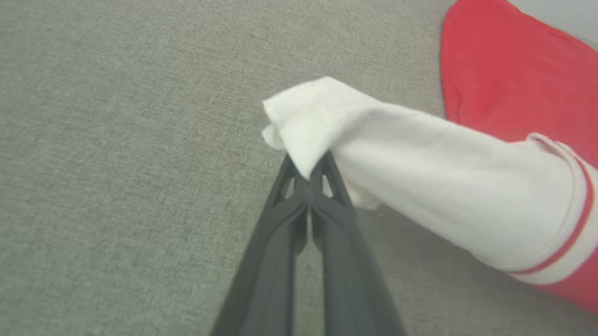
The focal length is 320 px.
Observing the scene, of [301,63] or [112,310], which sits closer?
[112,310]

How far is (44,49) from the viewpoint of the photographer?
0.197 meters

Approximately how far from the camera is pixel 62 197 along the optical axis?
0.155 m

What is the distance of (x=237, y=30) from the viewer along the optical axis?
0.233 m

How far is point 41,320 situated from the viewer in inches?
5.28

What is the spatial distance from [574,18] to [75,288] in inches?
32.21

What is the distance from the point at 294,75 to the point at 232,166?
0.263ft

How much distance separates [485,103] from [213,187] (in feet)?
0.662

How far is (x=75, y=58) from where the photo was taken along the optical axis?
197 millimetres

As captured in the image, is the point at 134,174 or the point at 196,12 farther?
the point at 196,12

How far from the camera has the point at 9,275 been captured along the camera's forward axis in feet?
0.453

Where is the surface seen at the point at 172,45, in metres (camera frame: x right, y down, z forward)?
(-0.086, -0.084, 0.214)

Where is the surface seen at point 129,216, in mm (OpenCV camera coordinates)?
(-79, 22, 156)

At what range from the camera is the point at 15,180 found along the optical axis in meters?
0.155

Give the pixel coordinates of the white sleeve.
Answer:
(443, 175)

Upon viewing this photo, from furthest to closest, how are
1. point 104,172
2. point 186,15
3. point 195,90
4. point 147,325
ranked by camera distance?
point 186,15 → point 195,90 → point 104,172 → point 147,325

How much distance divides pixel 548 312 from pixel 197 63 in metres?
0.252

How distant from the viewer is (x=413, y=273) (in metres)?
0.163
